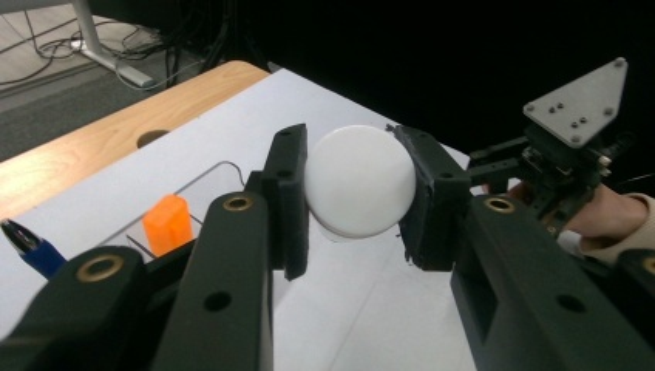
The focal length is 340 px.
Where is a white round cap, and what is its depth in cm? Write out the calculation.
Location: (360, 176)
Edge pixels: (359, 125), (359, 237)
Size in the image = 237 - 125 = 112 px
Actual size: about 3.2 cm
Distance = focal length * actual size / size in the image = 340 * 3.2 / 112 = 9.7 cm
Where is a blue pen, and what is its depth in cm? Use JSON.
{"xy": [39, 254], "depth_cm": 15.2}
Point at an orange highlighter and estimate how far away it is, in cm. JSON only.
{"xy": [172, 220], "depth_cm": 19.7}
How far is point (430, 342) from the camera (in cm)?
28.9
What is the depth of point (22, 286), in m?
0.257
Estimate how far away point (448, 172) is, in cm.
8.7
